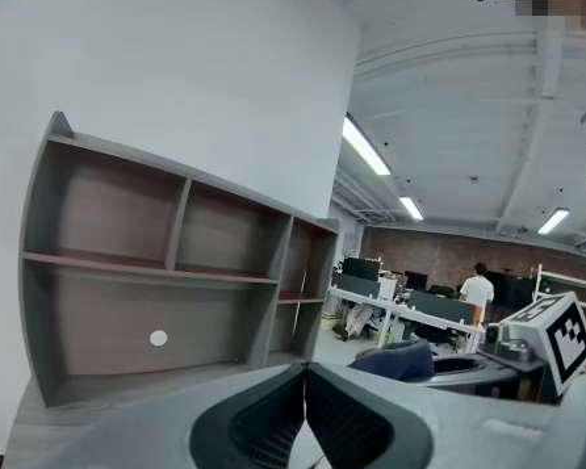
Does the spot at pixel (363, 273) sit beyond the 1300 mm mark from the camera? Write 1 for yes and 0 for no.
1
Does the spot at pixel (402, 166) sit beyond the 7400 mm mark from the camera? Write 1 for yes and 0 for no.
0
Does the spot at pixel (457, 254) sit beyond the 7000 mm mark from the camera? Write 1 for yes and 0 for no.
0
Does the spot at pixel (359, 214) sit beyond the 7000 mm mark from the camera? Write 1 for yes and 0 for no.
0
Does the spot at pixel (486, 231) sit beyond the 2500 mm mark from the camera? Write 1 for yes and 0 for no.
1
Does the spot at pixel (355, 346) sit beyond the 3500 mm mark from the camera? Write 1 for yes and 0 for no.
0
